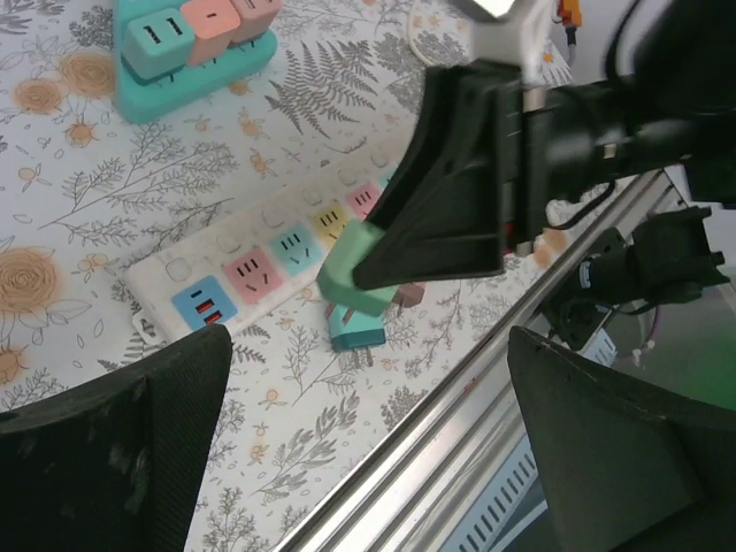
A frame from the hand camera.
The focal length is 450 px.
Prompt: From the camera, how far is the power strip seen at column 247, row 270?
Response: 33.8 cm

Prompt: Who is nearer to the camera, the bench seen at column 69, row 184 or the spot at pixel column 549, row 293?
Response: The bench seen at column 69, row 184

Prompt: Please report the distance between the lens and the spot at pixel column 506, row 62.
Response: 21.3 cm

